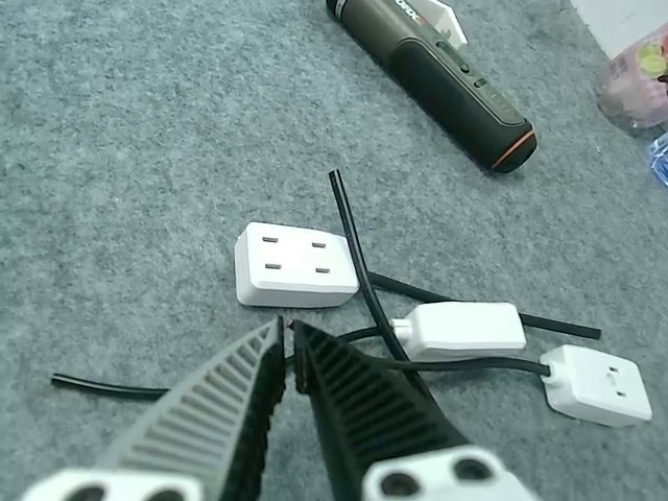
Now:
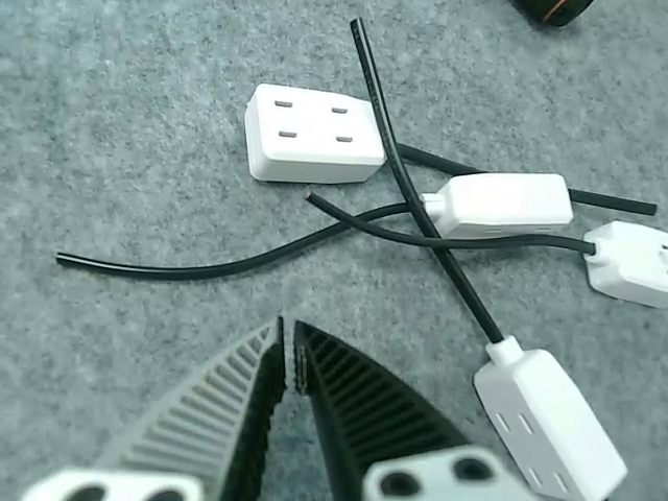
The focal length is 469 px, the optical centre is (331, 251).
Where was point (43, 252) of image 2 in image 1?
[38, 372]
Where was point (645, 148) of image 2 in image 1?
[588, 277]
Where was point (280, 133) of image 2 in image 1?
[266, 265]
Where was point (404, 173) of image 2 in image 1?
[375, 300]
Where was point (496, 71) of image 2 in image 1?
[453, 211]
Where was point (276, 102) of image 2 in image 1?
[263, 238]
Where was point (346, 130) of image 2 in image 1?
[324, 263]
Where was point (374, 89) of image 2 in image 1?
[348, 227]
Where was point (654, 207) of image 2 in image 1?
[599, 331]
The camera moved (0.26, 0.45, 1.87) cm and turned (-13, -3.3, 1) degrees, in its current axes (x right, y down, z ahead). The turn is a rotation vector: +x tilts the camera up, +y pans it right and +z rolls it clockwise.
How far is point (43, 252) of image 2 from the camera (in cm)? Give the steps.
Match in image 1: (38, 372)
Lens distortion: small
Corrected for the turn = (38, 372) rotated by (13, 3.3, -1) degrees = (84, 265)
Parallax in x = 84 - 43 = 41 px
Pixels from centre = 84 - 331 = -247 px
Depth = (focal length · move right - pixels from centre · move ahead) / parallax = (469 · 0.26 - (-247) · 1.87) / 41 = (121.94 - (-461.89)) / 41 = 583.83 / 41 = 14.2 cm
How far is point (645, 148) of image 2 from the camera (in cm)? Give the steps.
Match in image 1: (588, 277)
Lens distortion: small
Corrected for the turn = (588, 277) rotated by (13, 3.3, -1) degrees = (628, 164)
Parallax in x = 628 - 645 = -17 px
Pixels from centre = 628 - 331 = 297 px
Depth = (focal length · move right - pixels from centre · move ahead) / parallax = (469 · 0.26 - 297 · 1.87) / (-17) = (121.94 - 555.39) / (-17) = -433.45 / (-17) = 25.5 cm
